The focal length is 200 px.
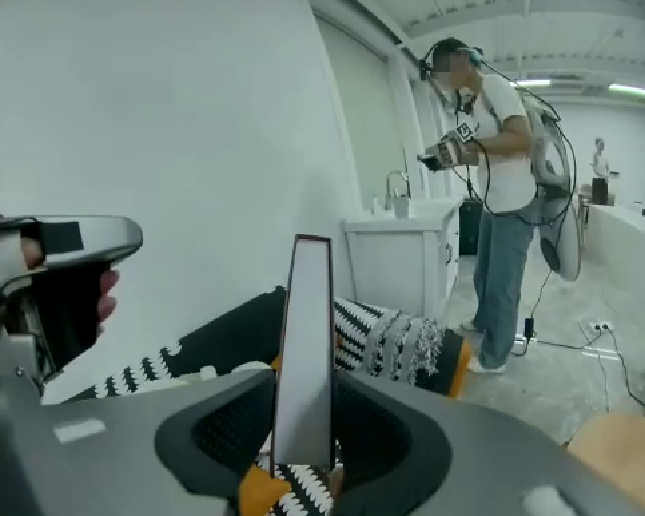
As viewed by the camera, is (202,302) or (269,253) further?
(269,253)

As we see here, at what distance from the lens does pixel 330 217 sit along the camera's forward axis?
1.011 meters

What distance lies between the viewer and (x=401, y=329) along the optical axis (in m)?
0.525

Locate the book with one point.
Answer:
(307, 342)

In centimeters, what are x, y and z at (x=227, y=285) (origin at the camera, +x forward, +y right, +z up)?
(64.6, -32.5, -9.2)

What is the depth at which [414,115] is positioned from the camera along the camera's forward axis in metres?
1.968

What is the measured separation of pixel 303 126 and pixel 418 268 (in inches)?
32.93

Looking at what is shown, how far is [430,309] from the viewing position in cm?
89.4

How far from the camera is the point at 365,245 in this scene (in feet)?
3.368

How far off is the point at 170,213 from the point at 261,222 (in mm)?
317

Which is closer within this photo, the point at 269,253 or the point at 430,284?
the point at 269,253

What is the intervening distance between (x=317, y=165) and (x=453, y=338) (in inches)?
34.71

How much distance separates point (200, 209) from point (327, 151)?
27.40 inches

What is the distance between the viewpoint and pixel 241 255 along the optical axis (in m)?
0.680

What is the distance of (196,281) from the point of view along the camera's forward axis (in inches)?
22.44

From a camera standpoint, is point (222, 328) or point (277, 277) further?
point (277, 277)

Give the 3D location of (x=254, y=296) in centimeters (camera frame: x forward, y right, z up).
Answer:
(71.9, -25.4, -14.1)

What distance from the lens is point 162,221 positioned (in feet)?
1.605
